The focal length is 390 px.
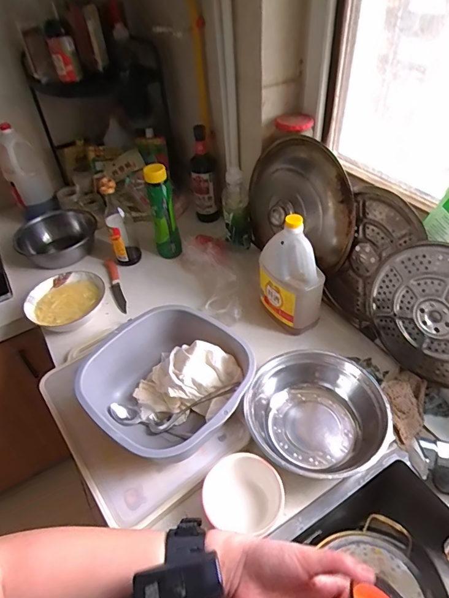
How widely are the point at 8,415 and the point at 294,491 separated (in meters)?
0.84

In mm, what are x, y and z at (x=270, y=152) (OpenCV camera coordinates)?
(107, -339, 908)

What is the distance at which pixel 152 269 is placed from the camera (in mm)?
1021

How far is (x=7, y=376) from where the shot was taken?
3.263ft

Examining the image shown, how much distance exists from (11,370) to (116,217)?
0.47 meters

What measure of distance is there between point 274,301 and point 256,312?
0.244 ft

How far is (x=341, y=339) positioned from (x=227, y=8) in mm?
760

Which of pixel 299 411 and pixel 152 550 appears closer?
pixel 152 550

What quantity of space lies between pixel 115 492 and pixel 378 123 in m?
0.90

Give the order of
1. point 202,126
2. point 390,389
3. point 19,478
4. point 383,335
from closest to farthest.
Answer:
point 390,389
point 383,335
point 202,126
point 19,478

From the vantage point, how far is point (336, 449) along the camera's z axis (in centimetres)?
66.1

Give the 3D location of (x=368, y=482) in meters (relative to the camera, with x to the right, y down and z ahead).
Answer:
(0.229, 0.292, 0.625)

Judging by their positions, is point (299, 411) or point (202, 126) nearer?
point (299, 411)

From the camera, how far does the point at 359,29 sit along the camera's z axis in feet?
2.55

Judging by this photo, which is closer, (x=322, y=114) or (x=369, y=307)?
(x=369, y=307)

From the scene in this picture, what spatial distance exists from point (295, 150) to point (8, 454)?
1150 mm

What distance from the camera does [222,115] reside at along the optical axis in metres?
1.01

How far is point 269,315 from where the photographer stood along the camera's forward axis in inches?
34.89

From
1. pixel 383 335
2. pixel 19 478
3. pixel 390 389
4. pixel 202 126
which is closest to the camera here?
pixel 390 389

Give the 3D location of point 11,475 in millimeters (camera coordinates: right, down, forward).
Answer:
(-649, 541, 1201)

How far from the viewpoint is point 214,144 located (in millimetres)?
1077

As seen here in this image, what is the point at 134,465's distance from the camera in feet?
2.10

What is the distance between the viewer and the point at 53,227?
1066 millimetres
